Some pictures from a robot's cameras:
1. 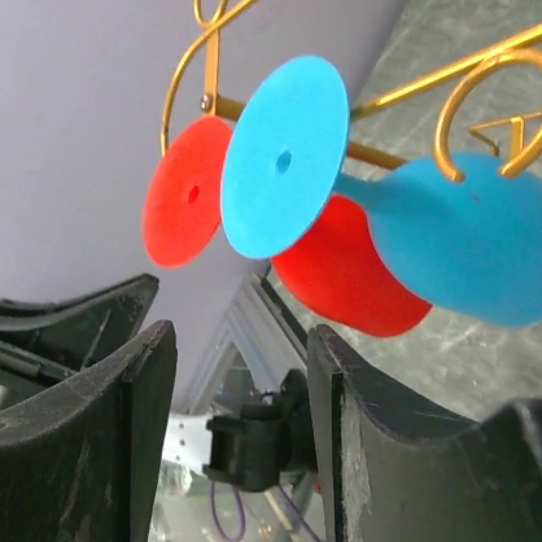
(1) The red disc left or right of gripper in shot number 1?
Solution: Left
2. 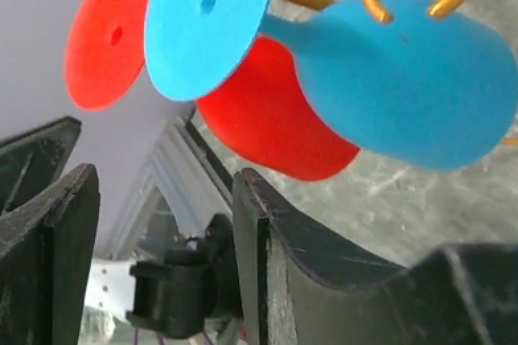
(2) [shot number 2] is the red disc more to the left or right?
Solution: Left
